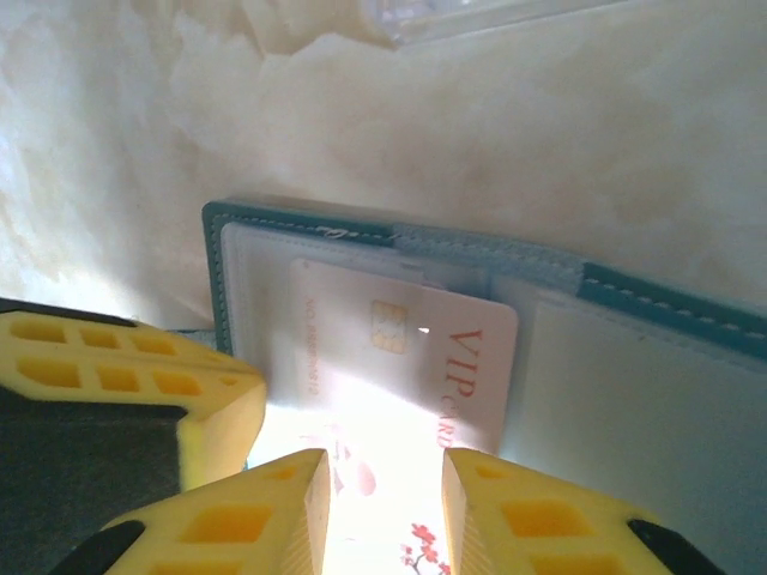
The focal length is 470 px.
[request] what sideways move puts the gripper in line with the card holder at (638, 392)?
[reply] 0.048 m right
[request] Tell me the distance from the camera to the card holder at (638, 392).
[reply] 0.089 m
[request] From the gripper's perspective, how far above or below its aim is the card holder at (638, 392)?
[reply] 0.017 m up
